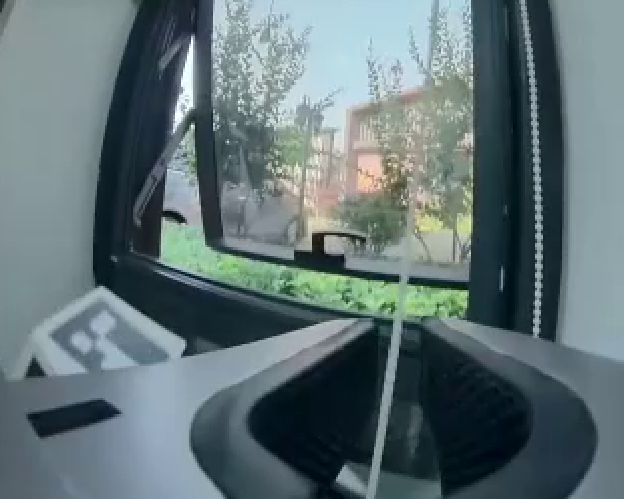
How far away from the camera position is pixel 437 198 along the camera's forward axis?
0.492 meters

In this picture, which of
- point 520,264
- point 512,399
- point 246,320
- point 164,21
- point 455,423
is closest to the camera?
point 512,399

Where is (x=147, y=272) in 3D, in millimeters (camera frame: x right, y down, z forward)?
(-296, 51, 564)

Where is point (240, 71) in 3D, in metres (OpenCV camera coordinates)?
(-0.186, -0.395, 0.641)

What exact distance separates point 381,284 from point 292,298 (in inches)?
9.01

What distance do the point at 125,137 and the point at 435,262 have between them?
678mm

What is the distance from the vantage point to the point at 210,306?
0.484m

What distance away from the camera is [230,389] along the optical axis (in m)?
0.074

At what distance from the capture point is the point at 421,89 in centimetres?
44.3

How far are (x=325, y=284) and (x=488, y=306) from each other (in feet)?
1.382

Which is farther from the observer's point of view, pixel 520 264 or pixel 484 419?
pixel 520 264

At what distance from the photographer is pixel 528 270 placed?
22.6 centimetres

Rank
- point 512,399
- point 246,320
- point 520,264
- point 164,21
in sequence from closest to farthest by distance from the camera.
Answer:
point 512,399
point 520,264
point 246,320
point 164,21

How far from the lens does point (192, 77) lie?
703mm

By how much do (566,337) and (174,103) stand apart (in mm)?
853

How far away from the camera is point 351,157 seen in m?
0.559

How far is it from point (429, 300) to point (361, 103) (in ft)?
1.310

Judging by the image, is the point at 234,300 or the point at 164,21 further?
the point at 164,21

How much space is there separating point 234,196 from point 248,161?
0.097 meters

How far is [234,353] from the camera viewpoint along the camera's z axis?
0.090m

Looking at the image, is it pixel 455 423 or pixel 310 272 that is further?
pixel 310 272

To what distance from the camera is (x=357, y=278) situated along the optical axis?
2.048 ft

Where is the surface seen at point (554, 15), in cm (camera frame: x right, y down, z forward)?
(22.6, -22.1, 17.0)
